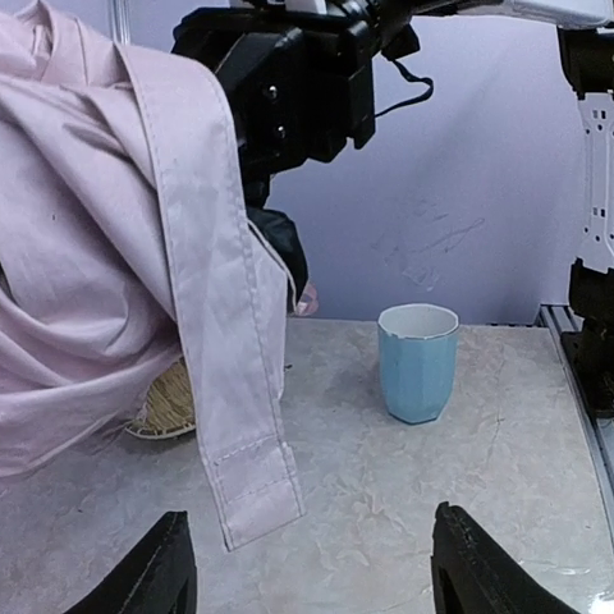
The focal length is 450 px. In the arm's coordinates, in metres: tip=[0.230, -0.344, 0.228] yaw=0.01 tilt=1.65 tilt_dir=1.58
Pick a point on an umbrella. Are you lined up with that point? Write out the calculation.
Umbrella: pixel (63, 256)
Where the gripper would land if it went straight down: below the picture
Gap right in the picture ≈ -0.055 m
Gap up in the picture ≈ 0.027 m
Picture right, in the arm's axes = (cos(yaw), sin(yaw)) = (cos(0.01), sin(0.01)) = (1.000, 0.010)
Picture up, in the arm's axes = (-sin(yaw), cos(yaw)) = (-0.010, 1.000)
Move = gap right × picture right + gap up × picture up = -0.055 × (1.000, 0.010) + 0.027 × (-0.010, 1.000) = (-0.055, 0.026) m
Target = tip + move = (0.230, -0.344) + (-0.055, 0.026) = (0.175, -0.318) m
Distance to move = √((-0.055)² + 0.026²) = 0.061 m
Lined up (within 0.02 m)? 0.061 ≥ 0.02, so no
